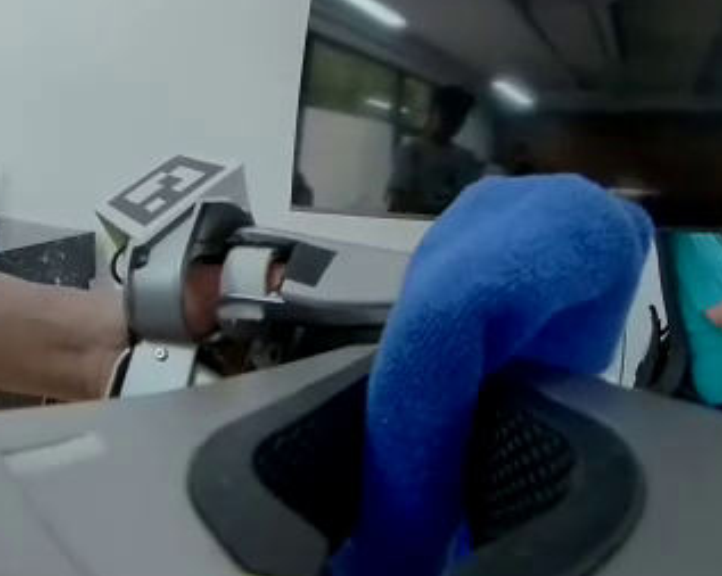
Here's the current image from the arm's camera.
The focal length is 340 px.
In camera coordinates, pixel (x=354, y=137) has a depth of 28.5 in.
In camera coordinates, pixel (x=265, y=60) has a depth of 40.5 in.
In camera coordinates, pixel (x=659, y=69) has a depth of 18.0 in.
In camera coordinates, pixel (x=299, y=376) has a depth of 3.7 in.
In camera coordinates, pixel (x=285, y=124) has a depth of 43.2 in.
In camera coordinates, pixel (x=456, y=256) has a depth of 3.2 in.
